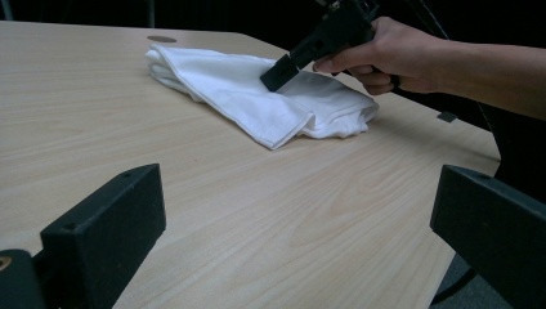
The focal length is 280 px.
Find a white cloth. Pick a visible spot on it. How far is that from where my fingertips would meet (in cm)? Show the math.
Where the fingertips would meet: pixel (298, 170), depth ≈ 11.2 cm
White cloth: pixel (269, 111), depth ≈ 26.6 cm
Ahead = object depth − fingertip depth = 26.6 − 11.2 = 15.4 cm
Right of the fingertips ≈ -1.2 cm
Down from the fingertips ≈ -4.7 cm
Total distance = √(ahead² + right² + down²) = √(15.4² + (-1.2)² + (-4.7)²) = 16.1 cm
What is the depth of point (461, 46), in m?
0.26
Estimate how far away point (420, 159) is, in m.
0.28
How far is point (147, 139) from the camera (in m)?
0.21
